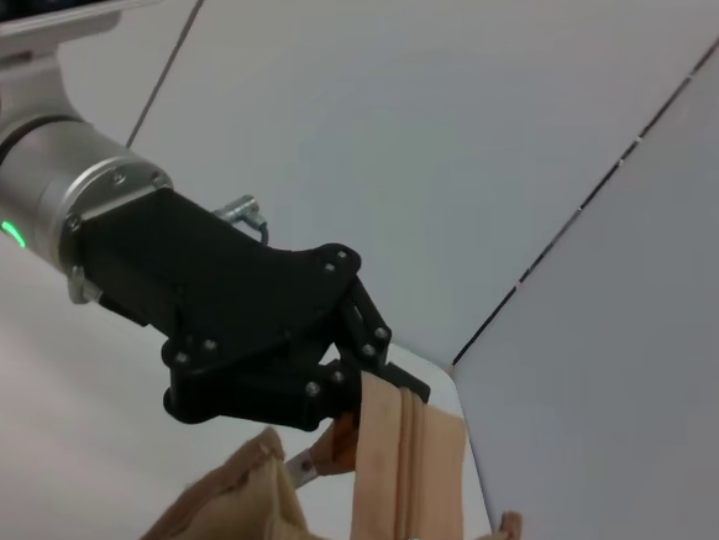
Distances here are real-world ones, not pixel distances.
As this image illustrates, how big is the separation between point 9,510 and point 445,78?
462 millimetres

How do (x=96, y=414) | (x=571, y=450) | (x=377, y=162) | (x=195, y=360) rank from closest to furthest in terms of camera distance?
(x=195, y=360), (x=96, y=414), (x=571, y=450), (x=377, y=162)

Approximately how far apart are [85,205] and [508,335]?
0.542 meters

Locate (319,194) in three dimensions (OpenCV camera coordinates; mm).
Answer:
(-38, -71, 705)

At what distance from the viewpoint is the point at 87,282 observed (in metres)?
0.261

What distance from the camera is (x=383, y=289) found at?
754 mm

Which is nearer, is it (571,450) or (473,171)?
(571,450)

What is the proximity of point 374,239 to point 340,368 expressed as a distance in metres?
0.511

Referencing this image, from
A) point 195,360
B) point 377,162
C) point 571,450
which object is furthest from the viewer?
point 377,162

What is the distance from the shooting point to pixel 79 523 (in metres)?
0.417

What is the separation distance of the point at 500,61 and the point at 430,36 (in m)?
0.064

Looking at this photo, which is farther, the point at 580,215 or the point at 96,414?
the point at 580,215

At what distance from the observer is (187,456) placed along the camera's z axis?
498 mm

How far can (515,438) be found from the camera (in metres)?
0.657

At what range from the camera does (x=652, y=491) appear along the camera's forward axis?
508 mm

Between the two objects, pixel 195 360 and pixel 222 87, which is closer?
pixel 195 360

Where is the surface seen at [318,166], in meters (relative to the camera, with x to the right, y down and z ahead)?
(-0.038, -0.096, 0.691)

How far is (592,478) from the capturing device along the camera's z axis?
1.834 ft

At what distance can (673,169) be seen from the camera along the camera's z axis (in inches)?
24.30

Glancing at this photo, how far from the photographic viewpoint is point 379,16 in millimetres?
625

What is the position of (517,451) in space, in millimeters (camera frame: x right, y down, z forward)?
(137, 158, 648)

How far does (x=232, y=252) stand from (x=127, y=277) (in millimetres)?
33

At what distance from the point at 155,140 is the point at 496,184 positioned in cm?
31.4
